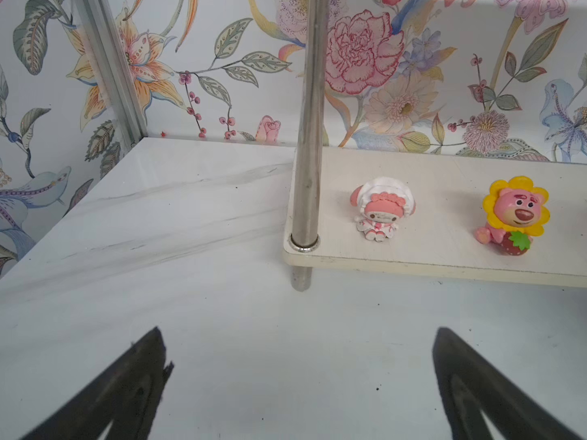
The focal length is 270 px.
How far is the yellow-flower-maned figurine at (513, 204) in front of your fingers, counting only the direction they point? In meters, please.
0.155 meters
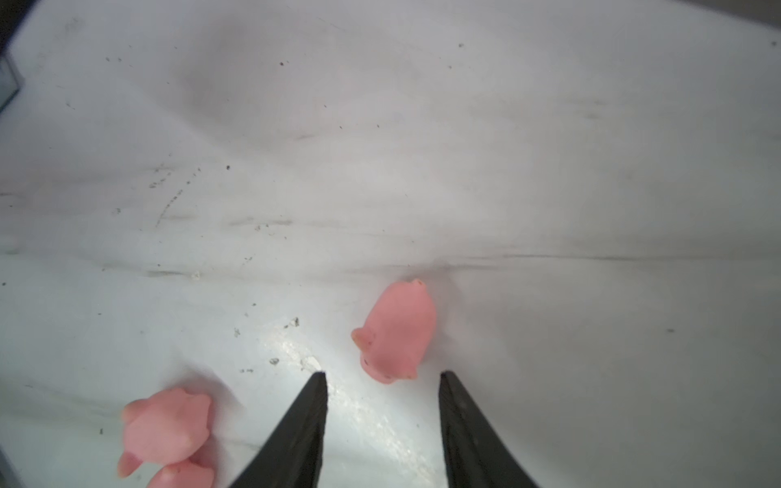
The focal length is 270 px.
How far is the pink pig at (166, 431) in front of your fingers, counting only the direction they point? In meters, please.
0.019 meters
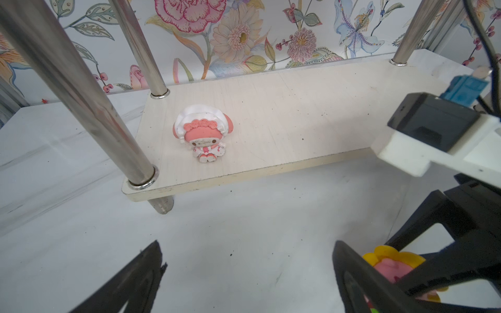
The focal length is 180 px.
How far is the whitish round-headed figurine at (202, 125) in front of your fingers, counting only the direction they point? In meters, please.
0.095 meters
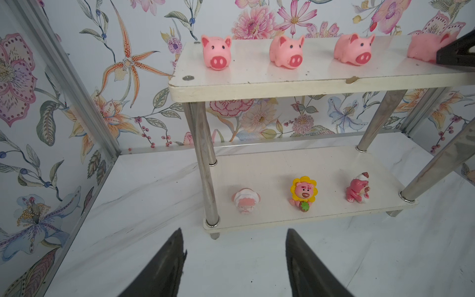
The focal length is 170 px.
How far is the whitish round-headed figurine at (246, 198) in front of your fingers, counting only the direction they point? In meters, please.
0.189 meters
